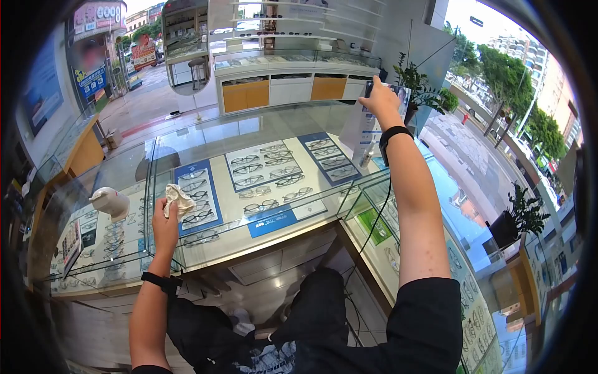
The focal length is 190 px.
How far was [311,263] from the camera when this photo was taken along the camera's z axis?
127.8 centimetres

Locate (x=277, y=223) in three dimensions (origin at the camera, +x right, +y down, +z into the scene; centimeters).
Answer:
(-7.7, 11.8, 71.4)

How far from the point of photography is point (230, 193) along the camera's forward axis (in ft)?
2.518

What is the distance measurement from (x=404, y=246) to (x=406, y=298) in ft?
0.299

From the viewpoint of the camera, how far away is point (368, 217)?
2.532ft

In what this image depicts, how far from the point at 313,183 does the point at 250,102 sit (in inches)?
72.97

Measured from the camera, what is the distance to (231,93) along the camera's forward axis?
1954 millimetres

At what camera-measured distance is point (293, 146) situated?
977 millimetres

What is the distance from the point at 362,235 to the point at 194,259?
63.9 cm

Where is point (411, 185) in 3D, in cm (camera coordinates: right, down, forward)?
(19.8, -1.1, 29.1)

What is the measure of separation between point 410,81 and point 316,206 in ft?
7.314

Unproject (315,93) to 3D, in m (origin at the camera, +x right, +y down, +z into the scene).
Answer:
(0.254, -1.418, 2.495)

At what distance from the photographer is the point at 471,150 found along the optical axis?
3717mm

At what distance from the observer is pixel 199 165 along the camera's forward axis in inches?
32.96

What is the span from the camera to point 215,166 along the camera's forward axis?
0.844 m

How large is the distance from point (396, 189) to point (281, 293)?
107.3cm

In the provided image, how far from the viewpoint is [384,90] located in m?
0.402
